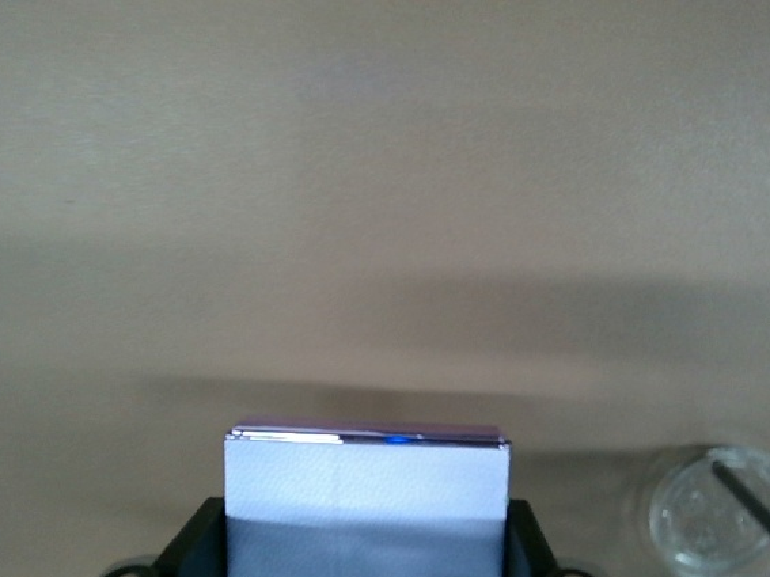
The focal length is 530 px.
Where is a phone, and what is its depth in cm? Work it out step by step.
Position in the image: (365, 526)
Edge pixels: (228, 534), (503, 534)
Apparent size = 503 − 228 = 275 px
Physical size ≈ 7.0 cm
Distance from the camera = focal length × physical size ÷ apparent size = 530 × 7.0 ÷ 275 = 13.5 cm
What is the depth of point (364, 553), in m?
0.134
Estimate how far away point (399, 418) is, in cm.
21.0
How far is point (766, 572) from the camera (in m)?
0.227
